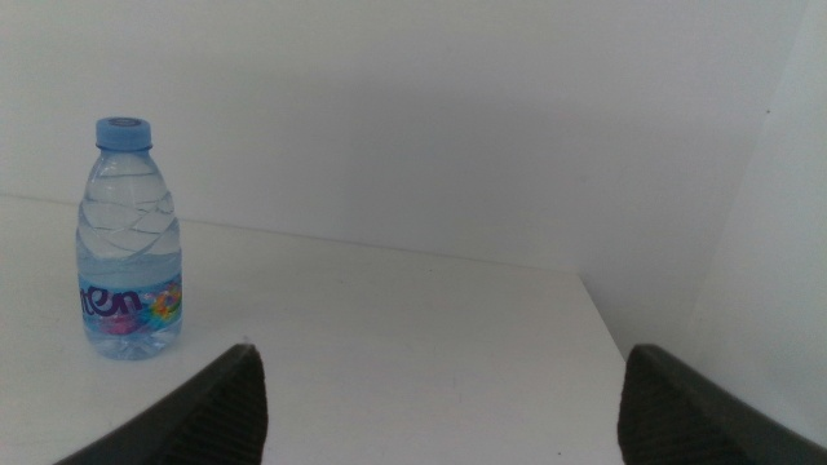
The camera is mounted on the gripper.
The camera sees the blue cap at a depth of 36.7 centimetres.
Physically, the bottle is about 16.5 centimetres in length.
